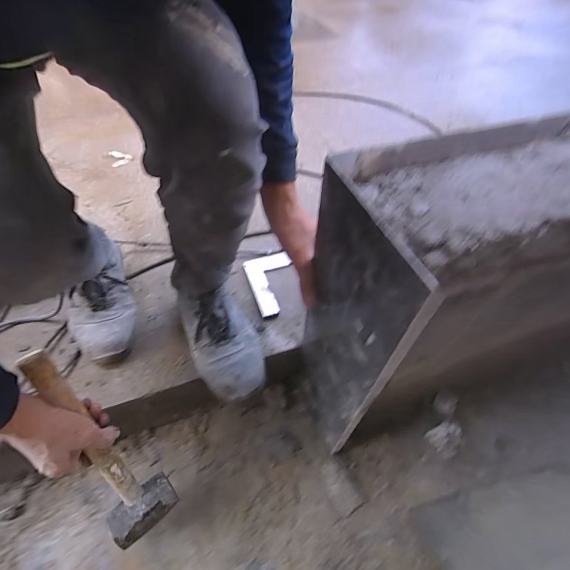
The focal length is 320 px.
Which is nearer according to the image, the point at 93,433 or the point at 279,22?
the point at 279,22

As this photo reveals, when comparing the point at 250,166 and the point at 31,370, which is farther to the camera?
the point at 31,370

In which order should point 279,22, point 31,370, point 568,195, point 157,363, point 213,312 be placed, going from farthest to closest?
point 157,363 > point 213,312 > point 31,370 > point 279,22 > point 568,195

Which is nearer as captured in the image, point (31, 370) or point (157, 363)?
point (31, 370)

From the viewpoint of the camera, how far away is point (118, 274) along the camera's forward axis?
0.638 metres

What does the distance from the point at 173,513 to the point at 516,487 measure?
64.5cm

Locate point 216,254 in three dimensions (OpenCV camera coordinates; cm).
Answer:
(-9.0, -3.9, 42.3)

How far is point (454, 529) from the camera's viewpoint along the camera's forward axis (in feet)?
1.839

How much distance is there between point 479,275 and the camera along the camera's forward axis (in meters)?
0.293

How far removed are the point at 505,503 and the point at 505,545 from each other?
0.265ft

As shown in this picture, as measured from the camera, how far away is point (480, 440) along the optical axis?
0.684 meters

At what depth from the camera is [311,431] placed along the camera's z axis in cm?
67.1

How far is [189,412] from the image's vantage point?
0.661 metres

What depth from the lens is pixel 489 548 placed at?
533mm

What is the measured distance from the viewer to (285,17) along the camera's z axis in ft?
1.152

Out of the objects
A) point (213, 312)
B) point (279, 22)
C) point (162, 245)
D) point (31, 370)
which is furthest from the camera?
point (162, 245)

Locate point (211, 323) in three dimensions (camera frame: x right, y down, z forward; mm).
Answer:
(-124, 66, 549)

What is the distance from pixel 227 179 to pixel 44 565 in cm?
70.4

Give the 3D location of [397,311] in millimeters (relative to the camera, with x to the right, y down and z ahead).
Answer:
(91, 21, 261)

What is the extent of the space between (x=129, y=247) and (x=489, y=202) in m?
0.762

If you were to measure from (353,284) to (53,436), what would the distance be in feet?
1.303

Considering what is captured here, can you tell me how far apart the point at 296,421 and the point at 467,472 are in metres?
0.356

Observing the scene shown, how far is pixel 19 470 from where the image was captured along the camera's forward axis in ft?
1.944
